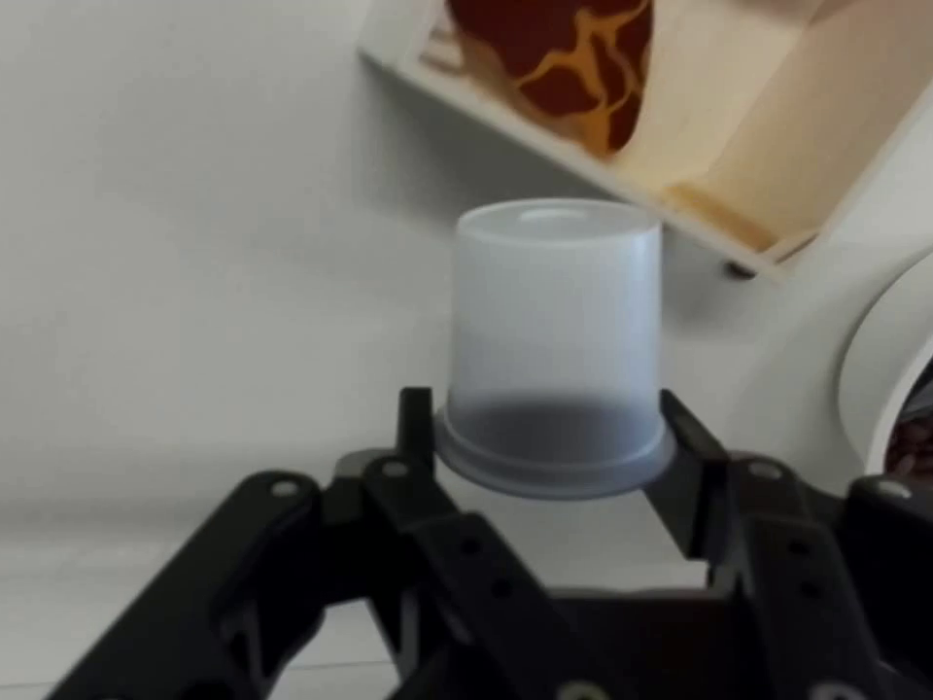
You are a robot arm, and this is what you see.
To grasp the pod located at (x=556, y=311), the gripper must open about 0.04 m.
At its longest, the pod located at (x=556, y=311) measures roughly 0.06 m.
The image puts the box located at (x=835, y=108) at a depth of 0.21 m.
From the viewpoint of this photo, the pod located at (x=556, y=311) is 0.14 m away.
